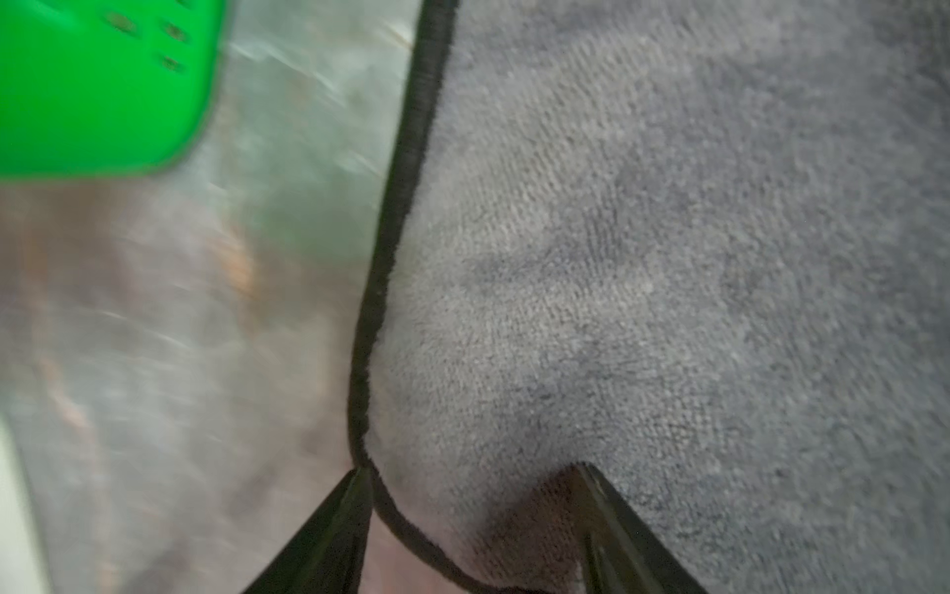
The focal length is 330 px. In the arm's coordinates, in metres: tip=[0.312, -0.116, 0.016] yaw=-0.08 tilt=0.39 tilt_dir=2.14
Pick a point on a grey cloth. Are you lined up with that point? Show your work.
Grey cloth: pixel (668, 304)
Spot straight below the gripper: (475, 472)
Error right in the picture ≈ 0.048 m
Error up in the picture ≈ 0.050 m
Picture right, in the arm's axes = (cos(yaw), sin(yaw)) = (cos(-0.08), sin(-0.08)) = (0.997, -0.080)
Picture up, in the arm's axes = (-sin(yaw), cos(yaw)) = (0.080, 0.997)
Move = error right * picture right + error up * picture up = 0.048 * (0.997, -0.080) + 0.050 * (0.080, 0.997) = (0.052, 0.046) m
New position = tip + move = (0.312, -0.116) + (0.052, 0.046) = (0.364, -0.070) m
Distance to move = sqrt(0.052^2 + 0.046^2) = 0.069 m
Lined up (within 0.02 m)? 0.069 >= 0.02, so no
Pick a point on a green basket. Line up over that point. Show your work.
Green basket: pixel (107, 67)
Spot straight below the gripper: (475, 472)
Error right in the picture ≈ -0.091 m
Error up in the picture ≈ 0.105 m
Picture right, in the arm's axes = (cos(yaw), sin(yaw)) = (cos(-0.08), sin(-0.08)) = (0.997, -0.080)
Picture up, in the arm's axes = (-sin(yaw), cos(yaw)) = (0.080, 0.997)
Move = error right * picture right + error up * picture up = -0.091 * (0.997, -0.080) + 0.105 * (0.080, 0.997) = (-0.082, 0.112) m
New position = tip + move = (0.312, -0.116) + (-0.082, 0.112) = (0.230, -0.004) m
Distance to move = sqrt((-0.082)^2 + 0.112^2) = 0.139 m
Already lined up (within 0.02 m)? 0.139 >= 0.02, so no
